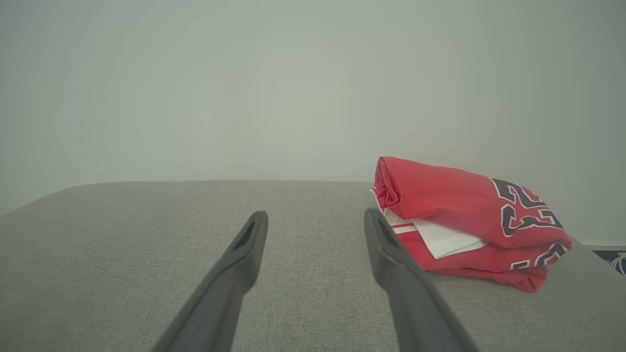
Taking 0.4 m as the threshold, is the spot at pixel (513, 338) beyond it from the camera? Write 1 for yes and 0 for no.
0
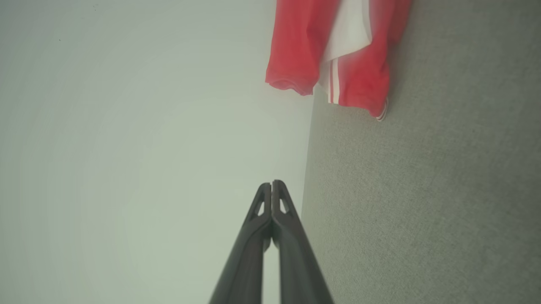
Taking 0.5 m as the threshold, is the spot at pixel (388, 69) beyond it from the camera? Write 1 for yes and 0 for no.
0
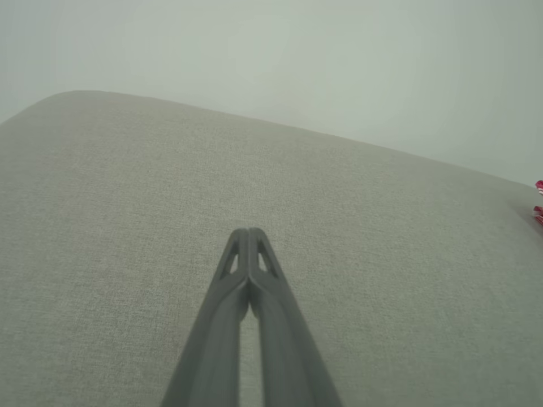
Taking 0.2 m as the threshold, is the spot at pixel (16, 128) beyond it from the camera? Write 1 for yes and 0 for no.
1
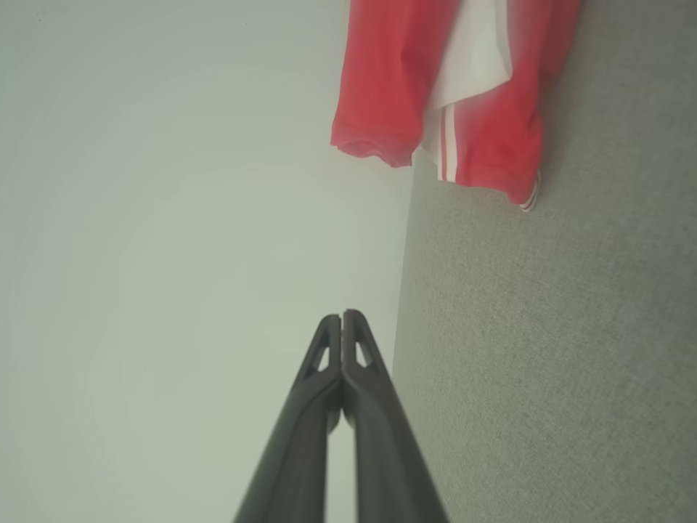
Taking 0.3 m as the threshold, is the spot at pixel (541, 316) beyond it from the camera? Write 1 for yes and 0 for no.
0
